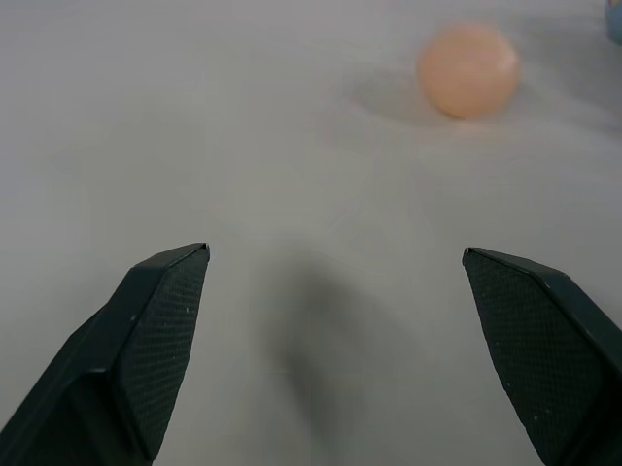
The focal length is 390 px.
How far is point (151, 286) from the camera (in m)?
0.07
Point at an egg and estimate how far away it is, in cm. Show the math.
Location: (466, 69)
Edge pixels: (417, 71), (519, 71)
Size in pixels = 519 - 417 = 102 px
Actual size ≈ 4.7 cm
Distance from the camera = focal length * actual size / size in pixels = 390 * 4.7 / 102 = 18.0 cm
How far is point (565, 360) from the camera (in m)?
0.06
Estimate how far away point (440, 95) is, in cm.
17.7
